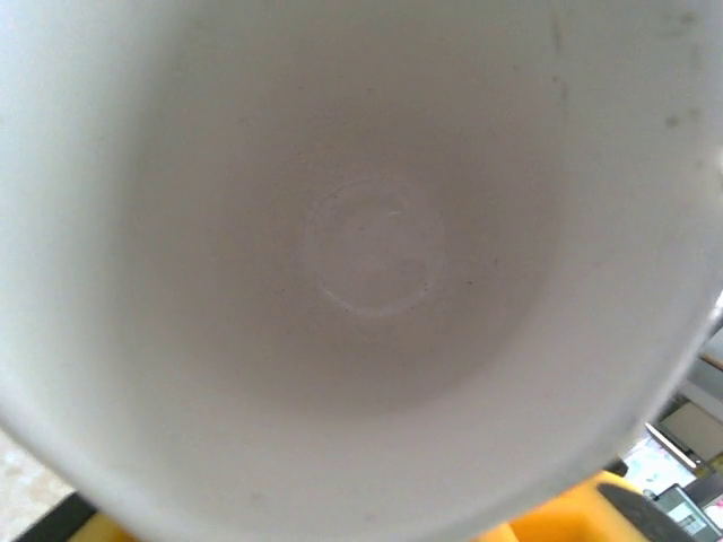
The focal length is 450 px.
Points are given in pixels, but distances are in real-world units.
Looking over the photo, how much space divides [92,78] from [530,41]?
2.76 inches

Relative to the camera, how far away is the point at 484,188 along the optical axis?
104 mm

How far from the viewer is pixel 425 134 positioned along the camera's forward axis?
0.353ft

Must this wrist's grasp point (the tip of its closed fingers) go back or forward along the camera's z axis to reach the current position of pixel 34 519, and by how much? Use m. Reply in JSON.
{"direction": "forward", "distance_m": 0.275}

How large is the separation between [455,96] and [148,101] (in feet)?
0.20

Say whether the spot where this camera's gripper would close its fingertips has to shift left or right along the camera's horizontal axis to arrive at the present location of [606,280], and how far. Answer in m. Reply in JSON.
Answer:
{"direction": "right", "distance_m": 0.037}

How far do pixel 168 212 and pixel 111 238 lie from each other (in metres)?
0.01

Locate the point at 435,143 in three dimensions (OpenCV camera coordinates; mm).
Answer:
(20, -32, 108)

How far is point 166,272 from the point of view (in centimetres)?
8.3

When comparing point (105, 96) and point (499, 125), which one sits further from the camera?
point (499, 125)

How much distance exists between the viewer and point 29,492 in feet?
1.25

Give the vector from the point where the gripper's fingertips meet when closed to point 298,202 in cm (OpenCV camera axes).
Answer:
(-1.6, -5.4, 2.6)

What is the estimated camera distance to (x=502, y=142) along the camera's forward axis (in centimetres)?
9.3

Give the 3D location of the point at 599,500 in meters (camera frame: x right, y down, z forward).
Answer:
(0.033, 0.030, 0.059)

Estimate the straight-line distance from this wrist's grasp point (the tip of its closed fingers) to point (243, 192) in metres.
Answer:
0.06

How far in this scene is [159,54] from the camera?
73 mm

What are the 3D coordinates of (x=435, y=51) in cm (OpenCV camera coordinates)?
(1.6, -4.4, 8.7)

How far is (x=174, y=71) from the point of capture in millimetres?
77

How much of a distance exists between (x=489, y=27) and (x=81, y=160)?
0.232 feet

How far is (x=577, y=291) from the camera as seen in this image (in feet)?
0.24

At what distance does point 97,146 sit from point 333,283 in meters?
0.07

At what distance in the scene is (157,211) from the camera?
82 millimetres

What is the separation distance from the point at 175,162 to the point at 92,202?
2.0 cm

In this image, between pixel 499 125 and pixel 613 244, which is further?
pixel 499 125

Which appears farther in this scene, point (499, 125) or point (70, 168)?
point (499, 125)
